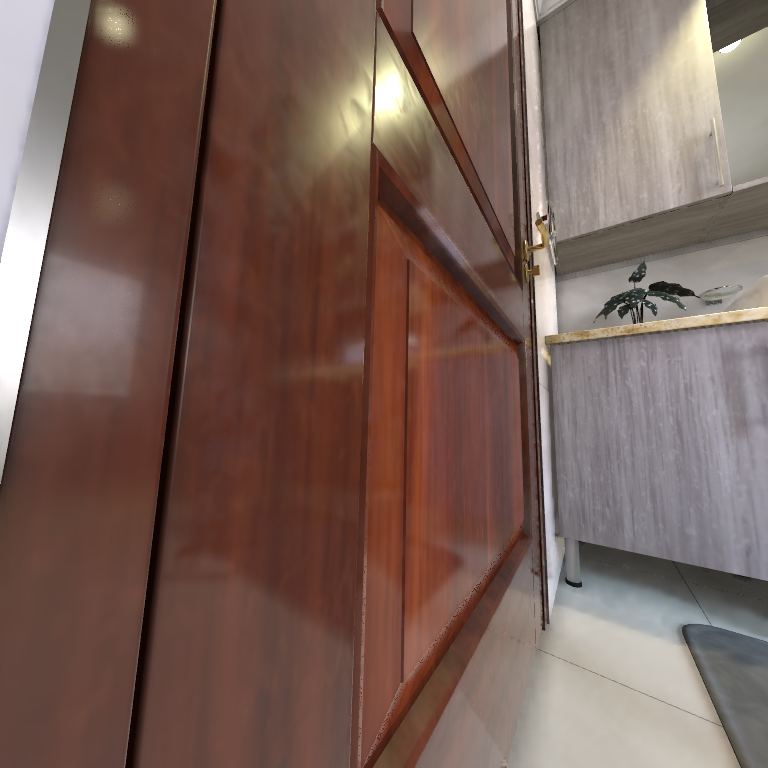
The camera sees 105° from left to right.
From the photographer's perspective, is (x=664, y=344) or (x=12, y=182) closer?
(x=12, y=182)

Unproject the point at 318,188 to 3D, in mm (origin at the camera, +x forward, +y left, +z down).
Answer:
(167, 38, -112)

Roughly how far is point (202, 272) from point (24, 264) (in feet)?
0.156

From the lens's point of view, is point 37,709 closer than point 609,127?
Yes

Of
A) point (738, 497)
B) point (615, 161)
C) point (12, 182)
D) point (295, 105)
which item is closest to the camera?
point (12, 182)

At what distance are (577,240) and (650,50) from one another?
0.708 metres

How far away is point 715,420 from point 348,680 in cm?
102.2

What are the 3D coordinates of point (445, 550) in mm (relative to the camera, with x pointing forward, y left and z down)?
(285, -60, 163)

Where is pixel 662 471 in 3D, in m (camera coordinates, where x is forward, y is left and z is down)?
(0.772, -0.739, 0.232)

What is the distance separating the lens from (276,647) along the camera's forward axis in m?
0.130

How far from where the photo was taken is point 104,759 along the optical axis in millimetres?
82

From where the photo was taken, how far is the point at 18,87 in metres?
0.073

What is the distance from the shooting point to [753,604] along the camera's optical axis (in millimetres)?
820

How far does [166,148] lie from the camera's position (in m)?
0.102

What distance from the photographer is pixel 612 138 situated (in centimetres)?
113.2

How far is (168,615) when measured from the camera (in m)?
0.099

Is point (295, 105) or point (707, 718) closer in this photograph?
point (295, 105)

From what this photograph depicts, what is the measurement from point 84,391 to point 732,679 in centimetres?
105.8

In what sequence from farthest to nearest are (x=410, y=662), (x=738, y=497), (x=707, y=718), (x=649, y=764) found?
1. (x=738, y=497)
2. (x=707, y=718)
3. (x=649, y=764)
4. (x=410, y=662)

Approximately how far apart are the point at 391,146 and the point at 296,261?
0.538 ft

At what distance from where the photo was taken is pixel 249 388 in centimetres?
12.6

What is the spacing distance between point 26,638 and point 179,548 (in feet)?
0.115

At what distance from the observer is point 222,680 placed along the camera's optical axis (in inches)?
4.38
